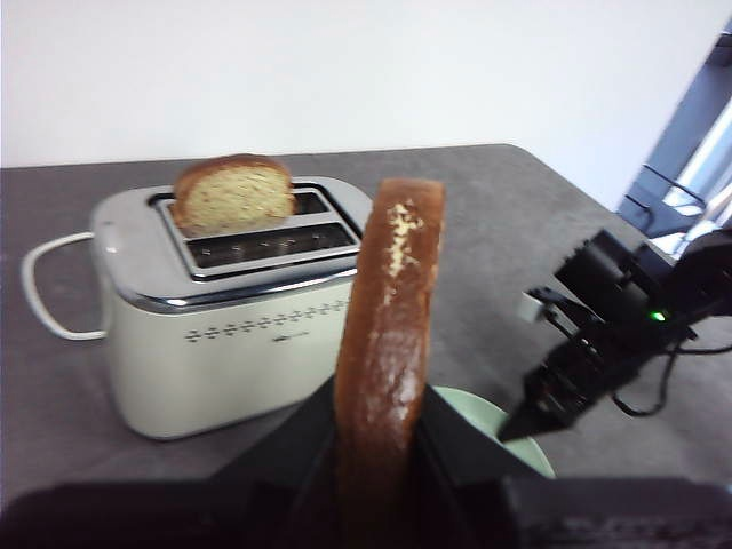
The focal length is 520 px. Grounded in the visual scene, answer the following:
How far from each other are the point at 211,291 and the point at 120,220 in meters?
0.106

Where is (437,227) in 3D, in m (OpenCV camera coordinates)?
(0.013, -0.010, 0.107)

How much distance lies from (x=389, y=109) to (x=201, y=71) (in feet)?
1.172

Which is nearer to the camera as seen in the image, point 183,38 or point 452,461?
point 452,461

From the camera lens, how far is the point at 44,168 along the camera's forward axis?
74.5 cm

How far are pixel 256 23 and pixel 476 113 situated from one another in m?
0.519

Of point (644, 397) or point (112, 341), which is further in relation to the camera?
point (644, 397)

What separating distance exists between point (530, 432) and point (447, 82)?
727 millimetres

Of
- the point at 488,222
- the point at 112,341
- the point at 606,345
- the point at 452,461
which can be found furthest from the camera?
the point at 488,222

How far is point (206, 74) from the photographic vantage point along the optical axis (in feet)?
2.569

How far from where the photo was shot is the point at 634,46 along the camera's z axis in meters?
1.220

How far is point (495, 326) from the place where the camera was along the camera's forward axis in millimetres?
694

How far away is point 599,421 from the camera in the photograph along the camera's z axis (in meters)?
0.604

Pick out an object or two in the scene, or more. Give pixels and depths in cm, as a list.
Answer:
- bread (386, 344): 9.4 cm

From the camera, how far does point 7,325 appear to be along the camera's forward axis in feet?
1.737

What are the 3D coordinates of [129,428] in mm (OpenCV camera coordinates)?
(-223, 140, 475)

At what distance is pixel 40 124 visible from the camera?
71.6cm

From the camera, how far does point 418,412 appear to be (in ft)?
0.320
